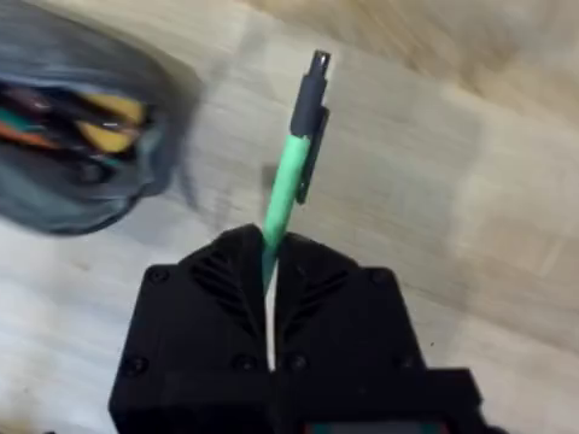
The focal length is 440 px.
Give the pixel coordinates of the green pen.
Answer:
[291,157]

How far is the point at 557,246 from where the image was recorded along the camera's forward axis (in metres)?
0.304

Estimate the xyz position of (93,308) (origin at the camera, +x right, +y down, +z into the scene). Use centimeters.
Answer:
(-15.3, 7.1, 33.8)

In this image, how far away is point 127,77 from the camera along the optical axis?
0.671 ft

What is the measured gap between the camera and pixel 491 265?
12.26 inches

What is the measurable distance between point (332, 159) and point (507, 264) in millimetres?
141

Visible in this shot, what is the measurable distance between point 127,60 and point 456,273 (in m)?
0.250

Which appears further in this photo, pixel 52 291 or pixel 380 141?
pixel 52 291

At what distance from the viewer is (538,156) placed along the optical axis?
284 mm

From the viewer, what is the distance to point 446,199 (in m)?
0.297

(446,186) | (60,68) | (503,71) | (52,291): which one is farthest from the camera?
(52,291)

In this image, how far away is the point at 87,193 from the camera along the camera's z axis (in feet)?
0.834

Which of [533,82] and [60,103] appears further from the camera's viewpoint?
[533,82]

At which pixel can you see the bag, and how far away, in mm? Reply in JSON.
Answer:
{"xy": [19, 144], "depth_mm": 266}

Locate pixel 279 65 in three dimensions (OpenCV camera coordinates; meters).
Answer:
(-0.006, -0.093, 0.270)

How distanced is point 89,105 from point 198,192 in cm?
8.8

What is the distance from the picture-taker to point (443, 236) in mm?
306

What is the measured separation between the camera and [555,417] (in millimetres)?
351

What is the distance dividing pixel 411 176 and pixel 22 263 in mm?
292
